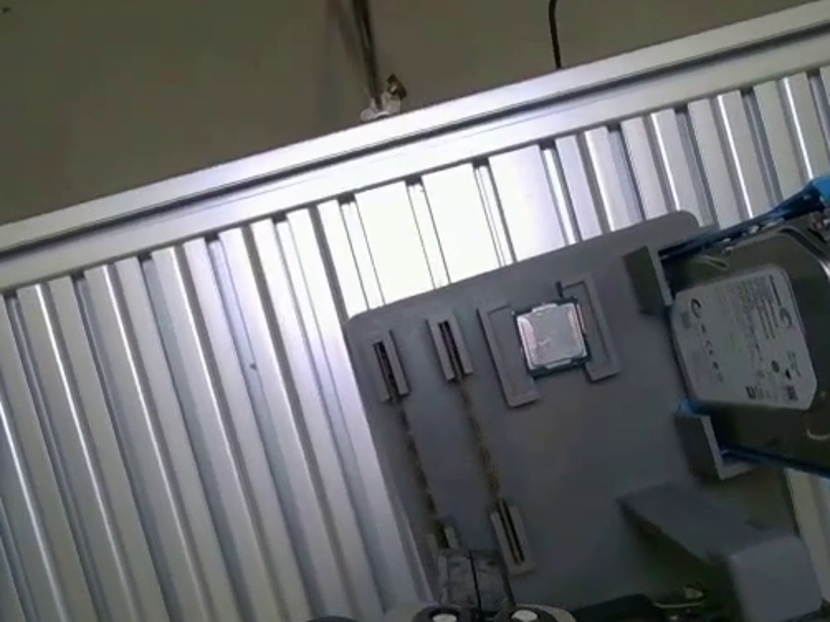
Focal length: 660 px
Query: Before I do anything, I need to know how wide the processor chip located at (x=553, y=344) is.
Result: About 34 millimetres
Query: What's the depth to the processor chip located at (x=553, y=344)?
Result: About 353 millimetres
